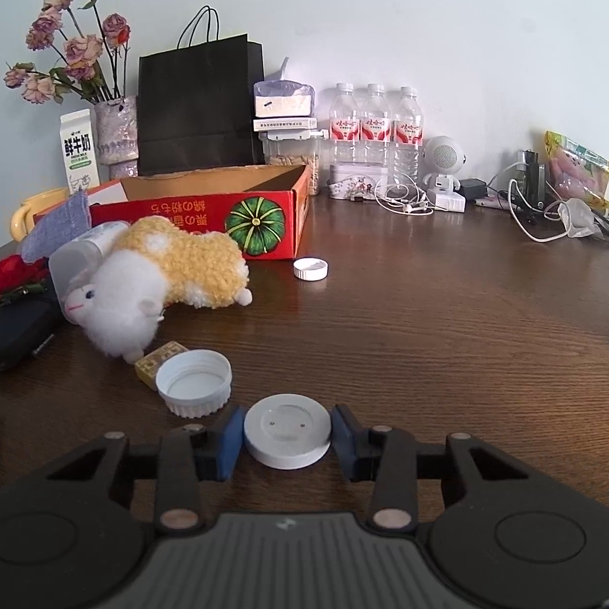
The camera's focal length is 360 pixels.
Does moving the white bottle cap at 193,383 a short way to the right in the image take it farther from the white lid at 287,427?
No
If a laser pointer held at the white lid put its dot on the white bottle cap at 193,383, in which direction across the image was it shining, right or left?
Left
